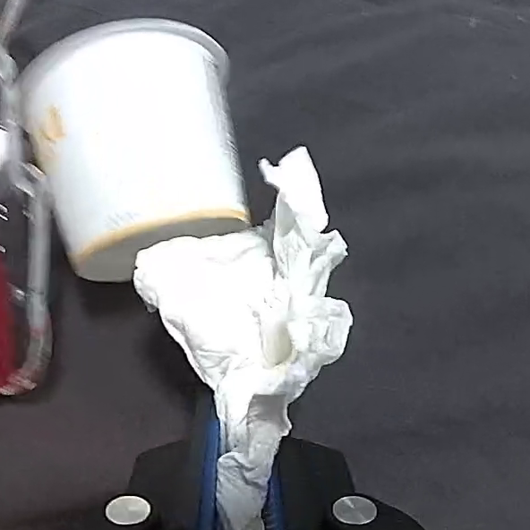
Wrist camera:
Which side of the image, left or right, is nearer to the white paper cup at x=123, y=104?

left

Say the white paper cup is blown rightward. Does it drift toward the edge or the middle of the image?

the middle

